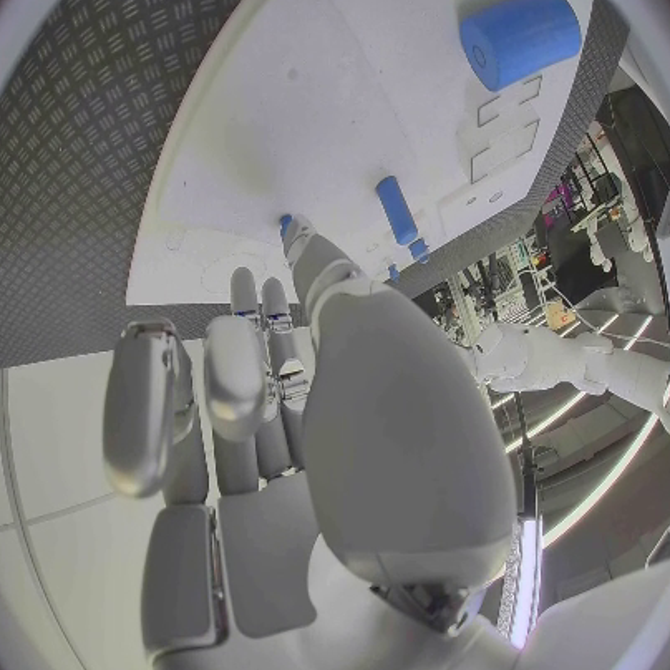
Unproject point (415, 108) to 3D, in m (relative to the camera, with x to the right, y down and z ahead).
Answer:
(0.049, -0.111, 0.105)

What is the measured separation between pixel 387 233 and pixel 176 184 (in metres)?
0.209

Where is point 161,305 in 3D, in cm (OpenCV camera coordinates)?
(-17.4, -2.4, 18.4)

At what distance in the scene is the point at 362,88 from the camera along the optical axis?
3.45 inches

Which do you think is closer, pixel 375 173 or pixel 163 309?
pixel 375 173

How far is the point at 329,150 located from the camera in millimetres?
118

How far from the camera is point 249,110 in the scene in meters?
0.078

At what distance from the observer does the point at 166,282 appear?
0.518 feet

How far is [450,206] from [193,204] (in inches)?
10.04

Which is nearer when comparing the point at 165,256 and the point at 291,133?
the point at 291,133

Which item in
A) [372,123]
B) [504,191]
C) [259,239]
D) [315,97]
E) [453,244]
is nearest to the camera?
[315,97]

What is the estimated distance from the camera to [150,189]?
8.5cm

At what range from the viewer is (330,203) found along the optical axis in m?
0.165

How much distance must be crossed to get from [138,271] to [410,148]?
0.704 ft

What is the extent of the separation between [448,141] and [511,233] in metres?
0.486

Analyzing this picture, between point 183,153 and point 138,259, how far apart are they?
0.265ft

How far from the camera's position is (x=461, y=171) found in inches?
6.75

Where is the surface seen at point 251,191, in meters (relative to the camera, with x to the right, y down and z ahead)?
(-0.053, -0.073, 0.124)

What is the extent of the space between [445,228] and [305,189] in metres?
0.221

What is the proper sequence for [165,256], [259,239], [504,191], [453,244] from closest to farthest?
[165,256]
[259,239]
[504,191]
[453,244]

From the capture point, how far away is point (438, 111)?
10.9 cm

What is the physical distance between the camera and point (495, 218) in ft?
1.051

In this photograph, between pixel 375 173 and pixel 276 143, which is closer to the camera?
pixel 276 143
